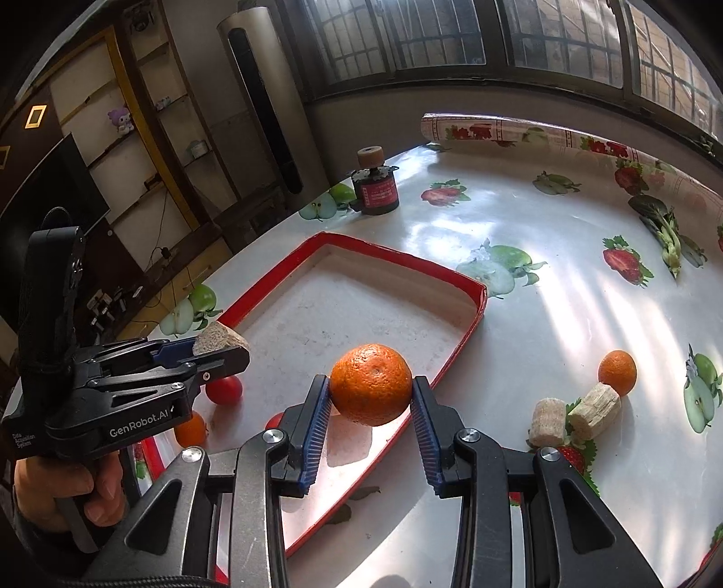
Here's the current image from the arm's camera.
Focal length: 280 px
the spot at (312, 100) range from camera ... 1.55 meters
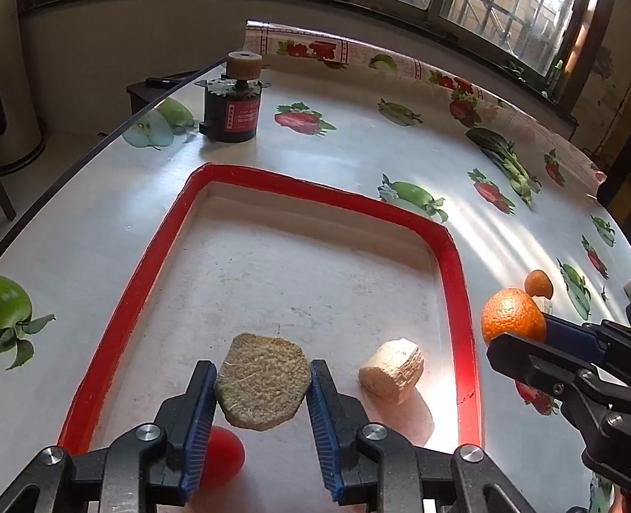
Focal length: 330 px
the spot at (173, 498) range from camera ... 0.06 meters
